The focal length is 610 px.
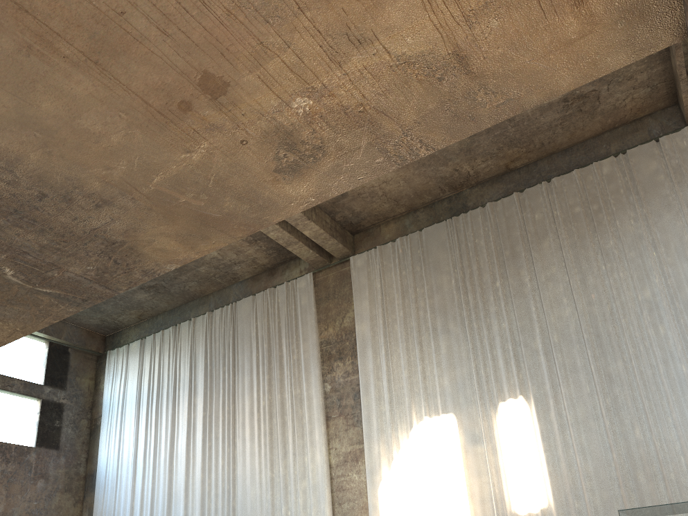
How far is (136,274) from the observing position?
16.8 feet

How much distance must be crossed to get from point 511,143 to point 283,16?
10.1 metres

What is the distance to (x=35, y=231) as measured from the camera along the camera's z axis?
4.49 metres

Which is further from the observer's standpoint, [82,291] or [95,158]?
[82,291]

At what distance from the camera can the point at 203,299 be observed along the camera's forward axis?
1712 cm

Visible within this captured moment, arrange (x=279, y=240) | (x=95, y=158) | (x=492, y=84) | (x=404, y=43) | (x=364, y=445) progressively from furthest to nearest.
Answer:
(x=279, y=240) → (x=364, y=445) → (x=95, y=158) → (x=492, y=84) → (x=404, y=43)

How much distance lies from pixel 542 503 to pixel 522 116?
708 cm

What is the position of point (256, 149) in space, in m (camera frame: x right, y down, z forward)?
(-0.55, -0.67, 3.91)

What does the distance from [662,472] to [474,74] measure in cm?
841

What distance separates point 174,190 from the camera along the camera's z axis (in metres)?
4.20

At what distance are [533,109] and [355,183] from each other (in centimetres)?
854

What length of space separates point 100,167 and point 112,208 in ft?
1.45

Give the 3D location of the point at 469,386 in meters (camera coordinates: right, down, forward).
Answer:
(2.43, 2.48, 11.55)

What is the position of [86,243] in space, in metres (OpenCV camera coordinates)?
(-1.94, -0.10, 4.66)

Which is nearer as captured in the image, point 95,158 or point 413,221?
point 95,158

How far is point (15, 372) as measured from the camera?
130ft

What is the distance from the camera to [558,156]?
1282cm

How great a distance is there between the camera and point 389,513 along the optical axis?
37.3ft

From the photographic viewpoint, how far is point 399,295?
43.7 feet

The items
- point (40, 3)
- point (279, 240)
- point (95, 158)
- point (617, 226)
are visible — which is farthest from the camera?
point (279, 240)

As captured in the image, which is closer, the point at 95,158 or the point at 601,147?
the point at 95,158

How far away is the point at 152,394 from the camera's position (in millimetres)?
16445

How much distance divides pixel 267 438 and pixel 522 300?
6.44m
